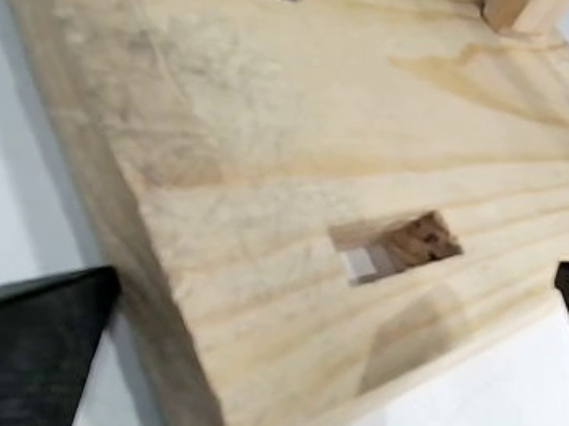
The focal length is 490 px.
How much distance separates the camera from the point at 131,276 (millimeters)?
93 mm.
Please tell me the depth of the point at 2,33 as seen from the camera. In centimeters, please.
12.5 cm.
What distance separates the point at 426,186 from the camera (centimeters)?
13.0 cm.
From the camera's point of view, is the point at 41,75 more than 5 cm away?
Yep.
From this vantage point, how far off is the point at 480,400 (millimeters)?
124 mm.
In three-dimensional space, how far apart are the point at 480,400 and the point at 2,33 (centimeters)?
14.9 cm.
